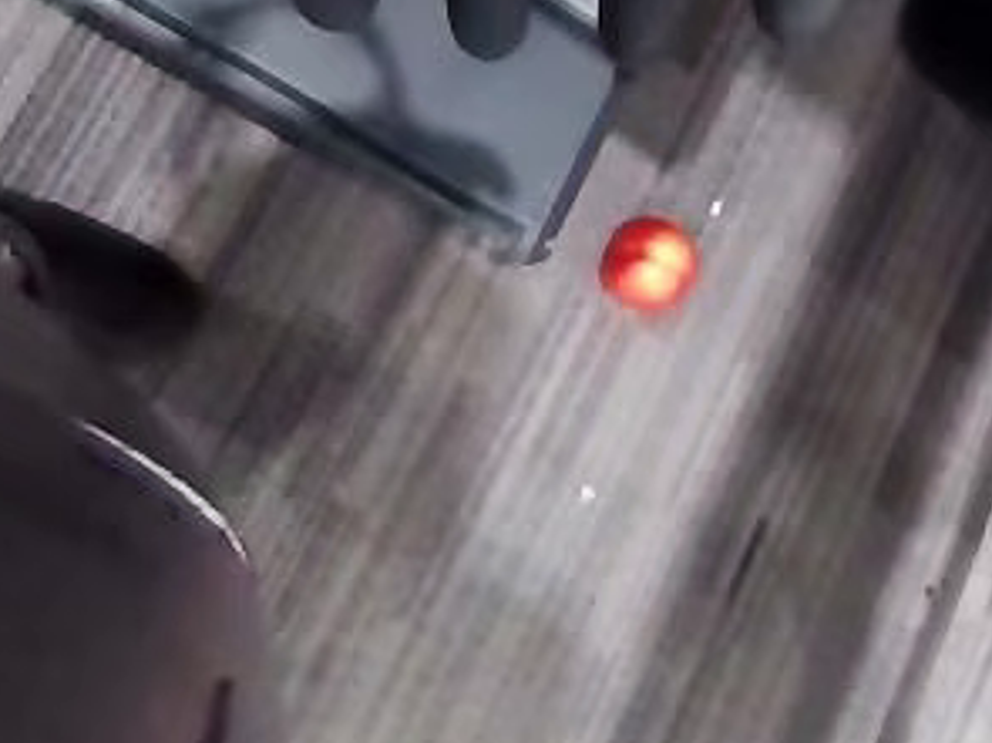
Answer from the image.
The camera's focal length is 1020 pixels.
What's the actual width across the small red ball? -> 5.3 cm
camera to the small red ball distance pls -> 56.3 cm
